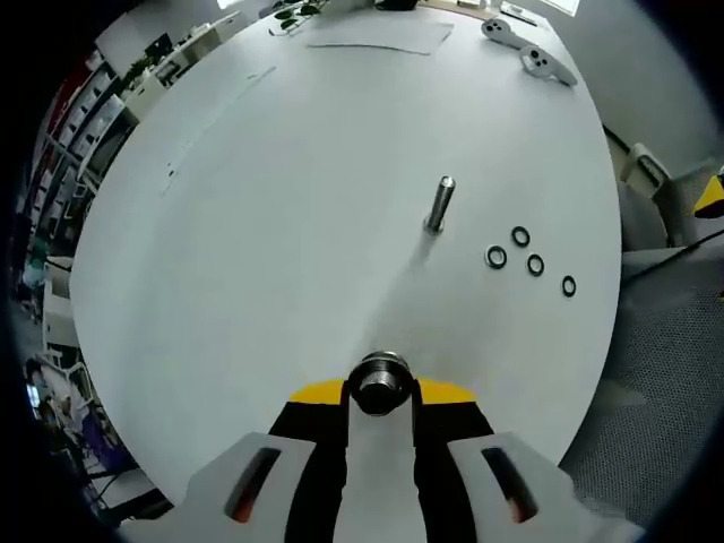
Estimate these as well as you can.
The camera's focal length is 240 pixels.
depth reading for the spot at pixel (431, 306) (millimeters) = 172
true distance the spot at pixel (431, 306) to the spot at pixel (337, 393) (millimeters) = 105
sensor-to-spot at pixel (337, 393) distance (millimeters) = 87
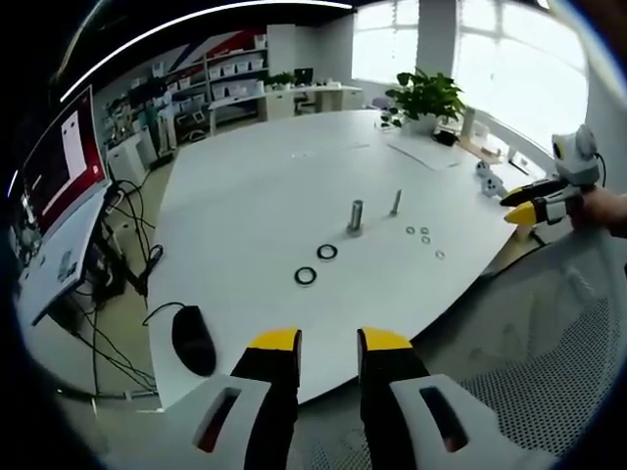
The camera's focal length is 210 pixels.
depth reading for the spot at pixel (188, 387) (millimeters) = 185
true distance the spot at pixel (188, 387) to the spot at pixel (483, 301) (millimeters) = 488
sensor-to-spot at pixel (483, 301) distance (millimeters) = 276
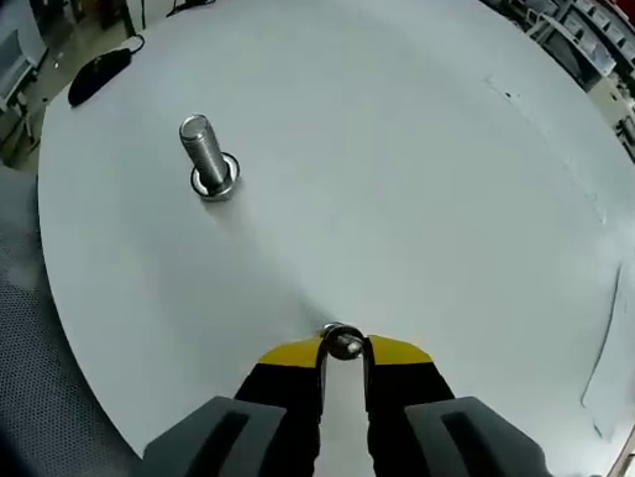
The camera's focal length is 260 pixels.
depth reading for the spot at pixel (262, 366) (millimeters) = 81
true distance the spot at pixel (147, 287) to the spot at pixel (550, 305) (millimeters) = 350
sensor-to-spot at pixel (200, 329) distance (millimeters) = 153
